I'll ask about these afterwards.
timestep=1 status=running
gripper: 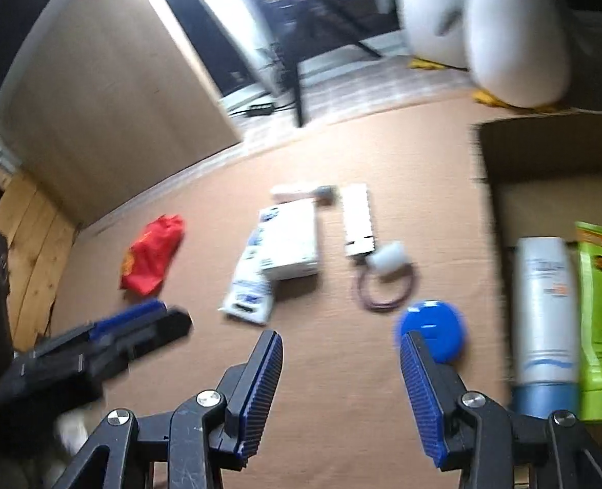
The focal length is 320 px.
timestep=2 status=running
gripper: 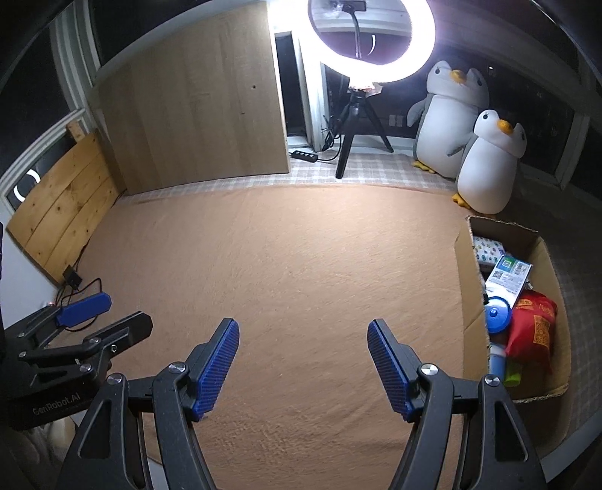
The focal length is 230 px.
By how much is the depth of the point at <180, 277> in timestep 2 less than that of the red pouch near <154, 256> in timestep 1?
5.7 cm

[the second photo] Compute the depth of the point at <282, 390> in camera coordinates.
22.8 cm

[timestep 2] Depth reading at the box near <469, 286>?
23.7 cm

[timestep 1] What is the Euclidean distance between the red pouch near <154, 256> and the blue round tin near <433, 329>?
35.8 cm

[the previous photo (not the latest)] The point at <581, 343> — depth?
12.9 cm

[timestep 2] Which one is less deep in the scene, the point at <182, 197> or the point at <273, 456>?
the point at <273, 456>

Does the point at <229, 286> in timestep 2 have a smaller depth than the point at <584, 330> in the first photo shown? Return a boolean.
false

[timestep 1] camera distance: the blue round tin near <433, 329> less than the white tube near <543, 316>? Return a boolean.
false

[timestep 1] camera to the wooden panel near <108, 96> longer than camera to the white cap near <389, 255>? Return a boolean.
true

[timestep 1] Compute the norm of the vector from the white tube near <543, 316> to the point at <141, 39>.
55.4 cm

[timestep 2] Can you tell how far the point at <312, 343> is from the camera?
25.9 cm

